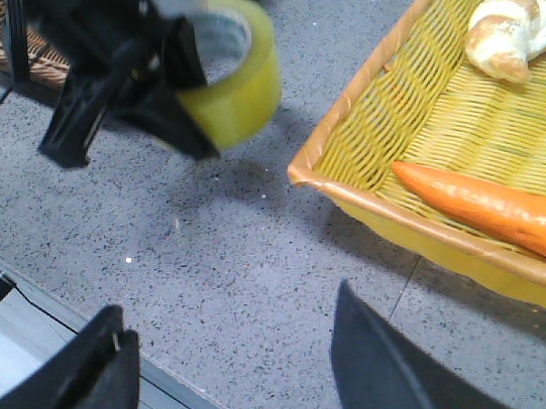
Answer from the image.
(1) Determine whether the yellow basket at column 417, row 105 lies to the left or right of the gripper fingers in image coordinates.
Solution: right
(2) On which side of the gripper's jaws does the croissant appear in the photo, left or right?
Solution: right
(3) Is the tape within reach for the gripper fingertips if they can only go 29 centimeters in a straight line? (Y/N)
Solution: Y.
(4) Pretend the robot grabs the carrot and brings it to the tape. Does the gripper carry it left or right in the frame?
Solution: left
